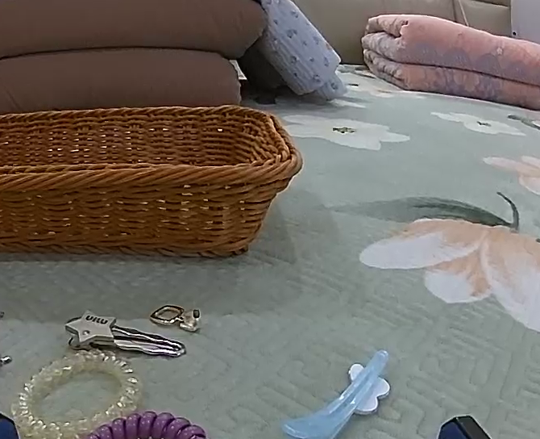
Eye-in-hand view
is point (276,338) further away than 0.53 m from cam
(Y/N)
N
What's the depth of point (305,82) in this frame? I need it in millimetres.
around 848 mm
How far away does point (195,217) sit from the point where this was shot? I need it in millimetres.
around 277 mm
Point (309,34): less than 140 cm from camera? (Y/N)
Y
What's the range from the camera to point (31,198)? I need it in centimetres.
around 26.1 cm
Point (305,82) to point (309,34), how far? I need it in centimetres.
around 8.7 cm
